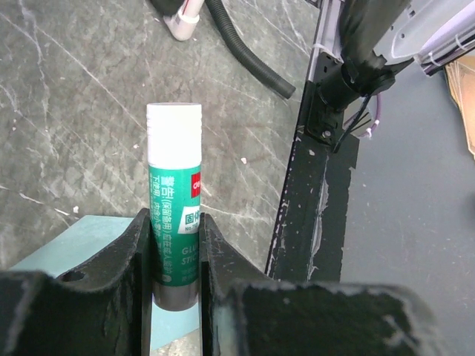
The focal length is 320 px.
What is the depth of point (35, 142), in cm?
38.2
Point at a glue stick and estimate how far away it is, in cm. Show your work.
Location: (174, 118)
Endpoints: (150, 207), (199, 207)
Apparent size = 199 − 150 = 49 px
Physical size ≈ 1.8 cm
Depth = focal length × physical size / apparent size = 320 × 1.8 / 49 = 11.8 cm
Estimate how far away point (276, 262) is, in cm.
44.1
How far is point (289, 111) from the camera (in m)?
0.545
